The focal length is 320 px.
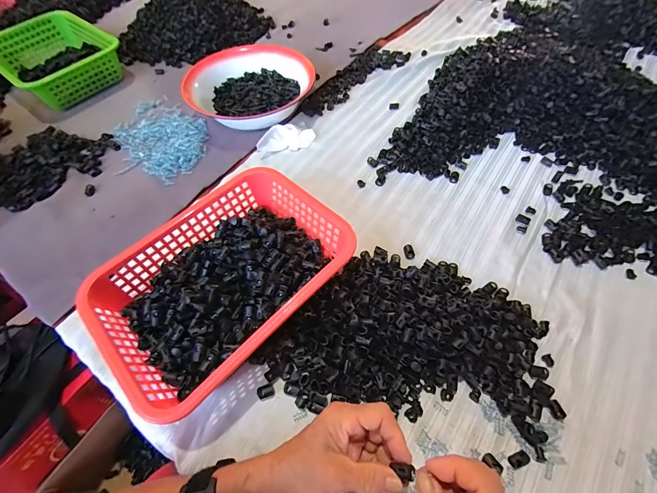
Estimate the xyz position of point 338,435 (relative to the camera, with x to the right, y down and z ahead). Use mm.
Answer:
(8, 154, 262)

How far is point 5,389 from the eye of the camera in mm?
568

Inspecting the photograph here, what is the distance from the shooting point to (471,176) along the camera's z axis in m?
0.560

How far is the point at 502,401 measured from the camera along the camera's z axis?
0.369 metres

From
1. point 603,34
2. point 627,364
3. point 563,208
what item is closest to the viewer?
point 627,364

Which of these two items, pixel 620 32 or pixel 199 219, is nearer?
pixel 199 219

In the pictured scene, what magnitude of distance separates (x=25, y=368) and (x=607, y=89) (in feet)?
3.793

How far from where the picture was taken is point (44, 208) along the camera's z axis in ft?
1.734

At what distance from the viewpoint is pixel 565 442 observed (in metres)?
0.351

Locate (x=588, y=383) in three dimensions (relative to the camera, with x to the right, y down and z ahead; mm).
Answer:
(307, 161, 380)

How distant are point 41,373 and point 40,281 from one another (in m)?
0.245

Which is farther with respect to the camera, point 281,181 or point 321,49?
point 321,49

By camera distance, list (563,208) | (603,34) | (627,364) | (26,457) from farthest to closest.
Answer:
(603,34)
(26,457)
(563,208)
(627,364)

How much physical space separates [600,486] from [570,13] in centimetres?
100.3

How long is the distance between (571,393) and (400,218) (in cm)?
31.0

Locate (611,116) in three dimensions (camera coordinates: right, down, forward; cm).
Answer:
(48.4, -22.3, 55.0)

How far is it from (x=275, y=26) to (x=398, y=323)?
84.3 centimetres

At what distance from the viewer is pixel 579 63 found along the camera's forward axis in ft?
1.972

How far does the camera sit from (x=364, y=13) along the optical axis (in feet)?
2.861

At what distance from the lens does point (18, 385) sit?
57.5cm

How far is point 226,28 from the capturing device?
2.605ft

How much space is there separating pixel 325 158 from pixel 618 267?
0.480m

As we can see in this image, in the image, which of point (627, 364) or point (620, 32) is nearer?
point (627, 364)
